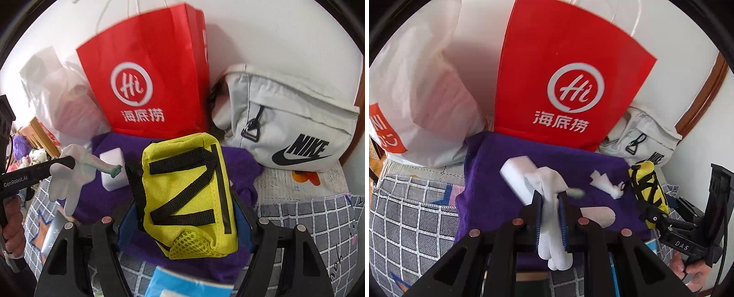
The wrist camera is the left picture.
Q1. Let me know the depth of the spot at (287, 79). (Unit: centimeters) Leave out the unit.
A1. 14.8

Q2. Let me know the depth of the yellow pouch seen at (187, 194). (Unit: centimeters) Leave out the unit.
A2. 10.5

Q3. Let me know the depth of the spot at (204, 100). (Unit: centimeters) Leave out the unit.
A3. 23.3

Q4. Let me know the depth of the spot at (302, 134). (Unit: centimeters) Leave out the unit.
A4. 16.9

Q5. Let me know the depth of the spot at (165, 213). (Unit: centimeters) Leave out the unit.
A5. 10.0

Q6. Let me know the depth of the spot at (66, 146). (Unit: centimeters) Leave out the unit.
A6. 27.1

